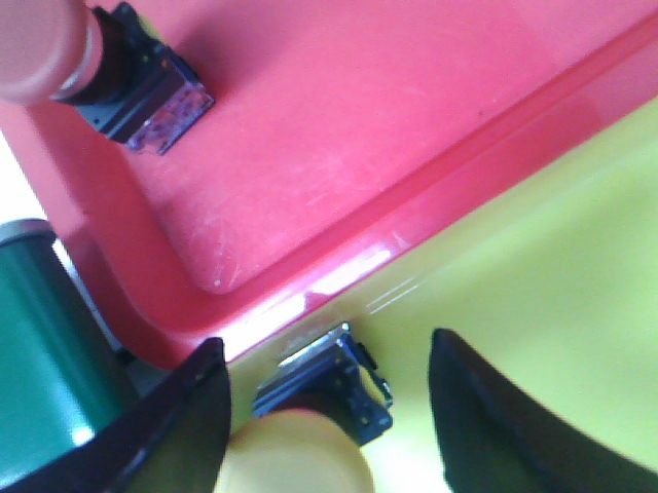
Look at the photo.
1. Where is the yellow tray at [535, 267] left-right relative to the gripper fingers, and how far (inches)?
2.7 inches right
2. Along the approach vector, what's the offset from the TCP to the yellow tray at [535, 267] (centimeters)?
6.5 centimeters
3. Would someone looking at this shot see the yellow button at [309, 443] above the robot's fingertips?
No
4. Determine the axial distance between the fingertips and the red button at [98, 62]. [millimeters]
53 millimeters
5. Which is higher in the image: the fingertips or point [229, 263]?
Point [229, 263]
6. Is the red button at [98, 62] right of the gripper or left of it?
Left
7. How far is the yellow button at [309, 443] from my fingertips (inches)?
0.6 inches
